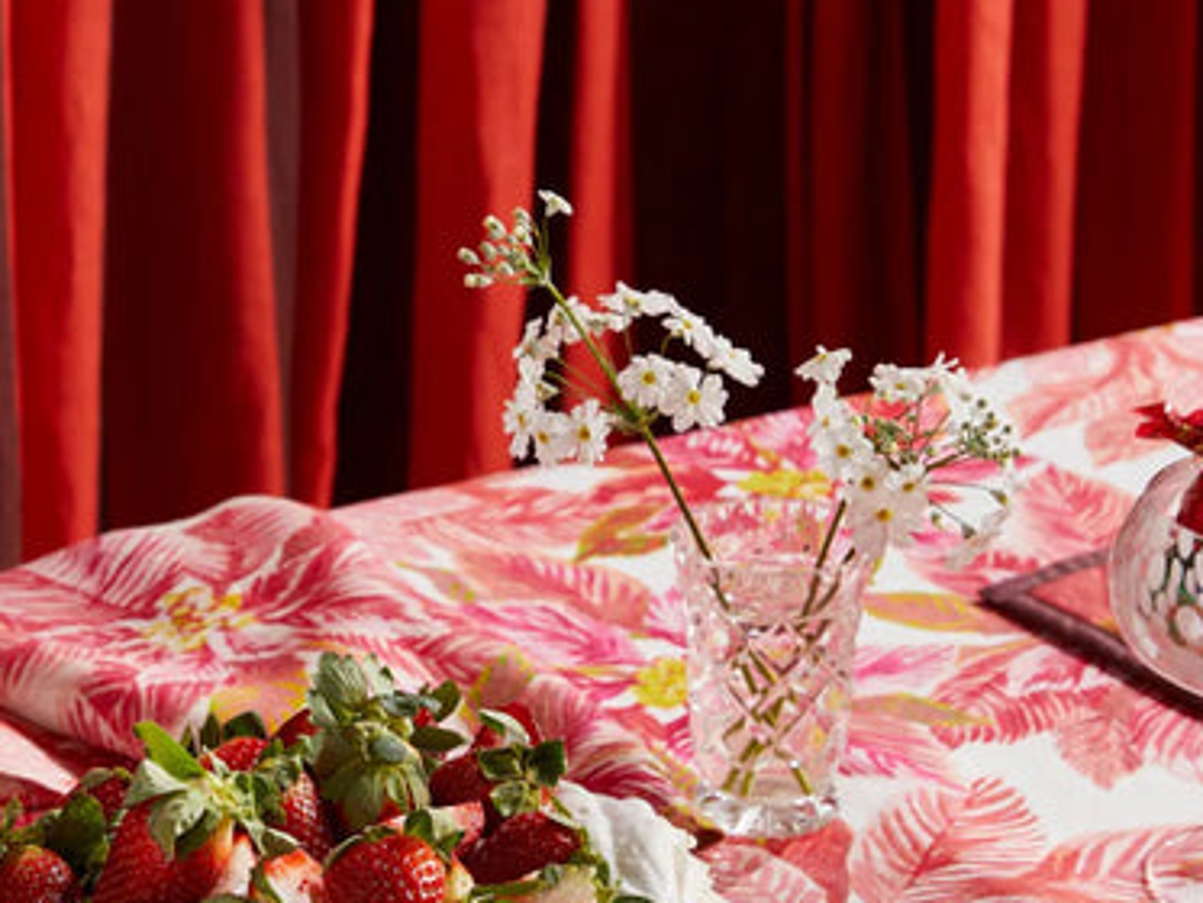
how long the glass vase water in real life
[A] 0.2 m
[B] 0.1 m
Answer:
B
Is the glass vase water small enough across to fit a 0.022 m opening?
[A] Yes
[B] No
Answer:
B
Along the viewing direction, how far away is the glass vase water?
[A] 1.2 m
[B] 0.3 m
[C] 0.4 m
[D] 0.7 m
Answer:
A
